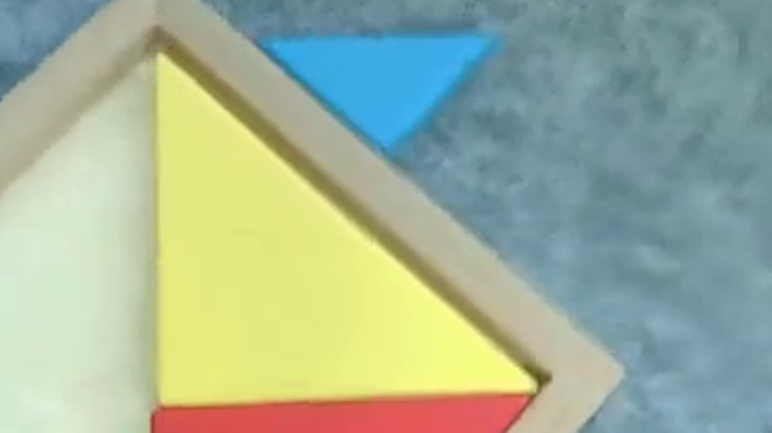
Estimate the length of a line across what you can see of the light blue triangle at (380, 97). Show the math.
Actual span ≈ 2.3 cm
Endpoints: (378, 35), (382, 147)
Span in the image = √((382 - 378)² + (147 - 35)²) = 112 px
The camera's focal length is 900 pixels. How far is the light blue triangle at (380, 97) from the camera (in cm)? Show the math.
Depth = focal length · actual span / span in the image = 900 · 2.3 / 112 = 18.5 cm
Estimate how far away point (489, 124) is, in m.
0.180
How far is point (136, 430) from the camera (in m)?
0.164
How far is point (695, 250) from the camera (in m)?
0.176
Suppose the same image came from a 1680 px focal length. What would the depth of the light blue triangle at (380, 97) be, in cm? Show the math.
Depth = focal length · actual span / span in the image = 1680 · 2.3 / 112 = 34.5 cm
